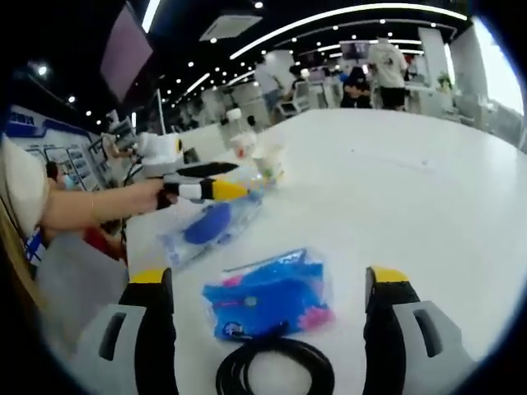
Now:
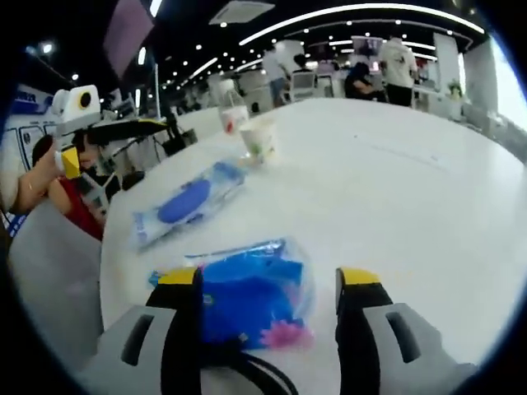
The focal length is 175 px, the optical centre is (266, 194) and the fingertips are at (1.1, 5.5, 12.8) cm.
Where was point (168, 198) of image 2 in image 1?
[192, 222]
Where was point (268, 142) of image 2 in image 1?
[279, 166]
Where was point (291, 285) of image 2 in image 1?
[315, 281]
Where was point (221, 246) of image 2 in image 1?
[253, 259]
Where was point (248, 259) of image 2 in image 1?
[277, 266]
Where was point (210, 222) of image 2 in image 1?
[238, 241]
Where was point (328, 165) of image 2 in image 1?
[333, 181]
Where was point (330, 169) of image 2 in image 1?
[335, 185]
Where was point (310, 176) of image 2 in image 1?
[318, 193]
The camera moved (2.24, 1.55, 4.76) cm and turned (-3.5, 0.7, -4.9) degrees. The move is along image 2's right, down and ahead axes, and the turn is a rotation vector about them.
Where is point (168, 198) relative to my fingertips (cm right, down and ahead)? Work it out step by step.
Same point in image 1: (192, 222)
Lens distortion: too large to triangulate
Depth by eye ≈ 29.1 cm
Right of the camera ≈ -18.4 cm
Down from the camera ≈ 0.8 cm
Offset = (right, down, depth) − fingertips = (-18.4, 0.8, 29.1) − (1.1, 5.5, 12.8) = (-19.5, -4.7, 16.3) cm
Is that point where the fingertips would close? no
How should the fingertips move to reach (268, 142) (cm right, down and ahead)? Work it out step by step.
Same point in image 1: (279, 166)
Lens distortion: too large to triangulate
Depth by eye ≈ 28.5 cm
Right of the camera ≈ 0.3 cm
Down from the camera ≈ -8.7 cm
Offset = (right, down, depth) − fingertips = (0.3, -8.7, 28.5) − (1.1, 5.5, 12.8) = (-0.8, -14.2, 15.7) cm
Is that point where the fingertips would close? no
